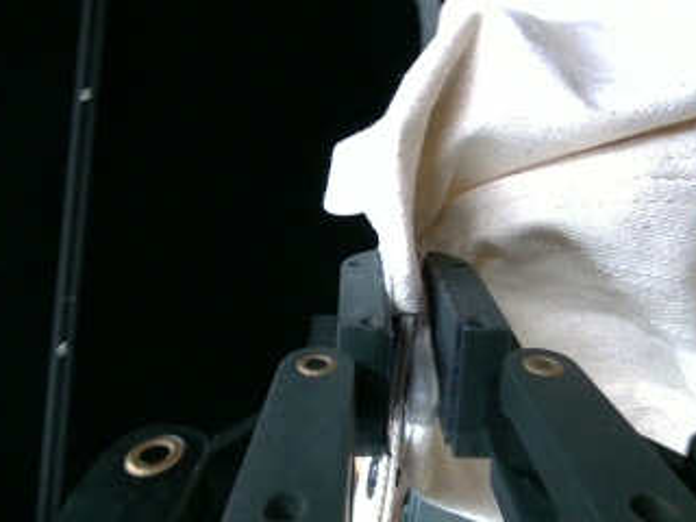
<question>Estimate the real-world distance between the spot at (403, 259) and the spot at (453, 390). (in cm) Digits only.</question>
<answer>2.8</answer>
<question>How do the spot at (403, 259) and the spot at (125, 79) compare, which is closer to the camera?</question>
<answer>spot at (403, 259)</answer>
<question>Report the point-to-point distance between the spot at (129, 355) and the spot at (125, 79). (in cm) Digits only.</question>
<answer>62.7</answer>
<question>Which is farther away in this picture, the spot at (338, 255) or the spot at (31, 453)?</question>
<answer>spot at (338, 255)</answer>
